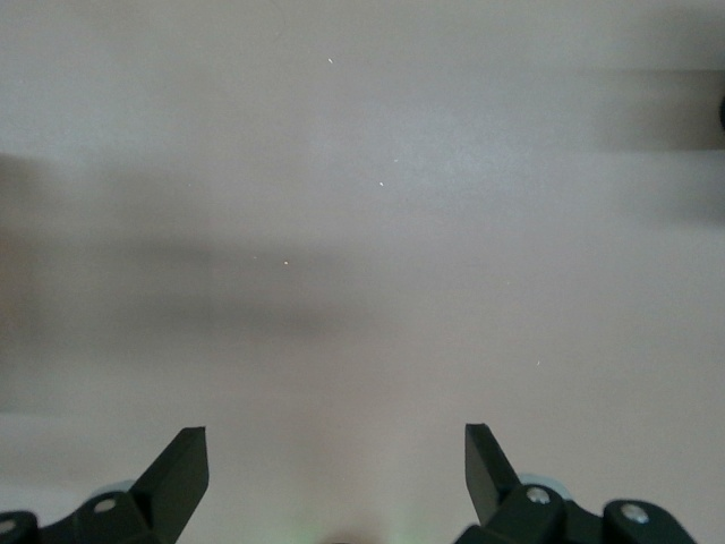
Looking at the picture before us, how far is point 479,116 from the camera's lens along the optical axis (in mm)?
575

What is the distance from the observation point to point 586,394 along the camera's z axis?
24.96 inches

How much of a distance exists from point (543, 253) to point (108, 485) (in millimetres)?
752

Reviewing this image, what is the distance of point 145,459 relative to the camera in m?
0.68

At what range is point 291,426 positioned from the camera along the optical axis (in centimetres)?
65.9

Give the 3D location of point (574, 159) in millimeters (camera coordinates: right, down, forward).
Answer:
(279, -152, 580)

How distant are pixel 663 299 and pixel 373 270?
40.7cm

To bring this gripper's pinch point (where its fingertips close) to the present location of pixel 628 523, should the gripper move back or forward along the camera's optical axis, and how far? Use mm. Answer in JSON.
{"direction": "back", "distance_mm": 71}

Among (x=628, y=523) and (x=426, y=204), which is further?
(x=426, y=204)

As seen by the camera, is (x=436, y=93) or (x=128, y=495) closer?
(x=128, y=495)

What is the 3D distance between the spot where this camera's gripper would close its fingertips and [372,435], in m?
0.53

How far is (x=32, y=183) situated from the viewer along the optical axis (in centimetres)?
61.2

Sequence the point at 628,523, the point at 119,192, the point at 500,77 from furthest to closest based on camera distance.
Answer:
1. the point at 119,192
2. the point at 500,77
3. the point at 628,523

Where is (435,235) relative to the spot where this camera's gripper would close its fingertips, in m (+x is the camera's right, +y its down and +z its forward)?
(0.107, -0.113, 0.440)

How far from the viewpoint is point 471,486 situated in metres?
0.14

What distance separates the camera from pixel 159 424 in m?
0.67

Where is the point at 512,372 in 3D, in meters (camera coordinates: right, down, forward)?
(0.213, 0.143, 0.633)

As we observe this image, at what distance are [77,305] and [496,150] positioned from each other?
638 mm

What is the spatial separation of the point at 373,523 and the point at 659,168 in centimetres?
66.0

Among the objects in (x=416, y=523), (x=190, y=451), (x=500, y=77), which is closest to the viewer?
(x=190, y=451)

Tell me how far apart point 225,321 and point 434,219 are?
1.088 ft

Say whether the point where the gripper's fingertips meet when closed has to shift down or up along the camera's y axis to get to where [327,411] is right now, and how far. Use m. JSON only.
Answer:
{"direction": "down", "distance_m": 0.146}

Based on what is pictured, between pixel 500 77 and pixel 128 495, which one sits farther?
pixel 500 77

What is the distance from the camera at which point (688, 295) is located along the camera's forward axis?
0.60 meters

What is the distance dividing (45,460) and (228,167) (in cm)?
55.0

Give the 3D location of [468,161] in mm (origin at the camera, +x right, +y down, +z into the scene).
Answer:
(138, -150, 586)

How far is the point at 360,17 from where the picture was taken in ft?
1.84
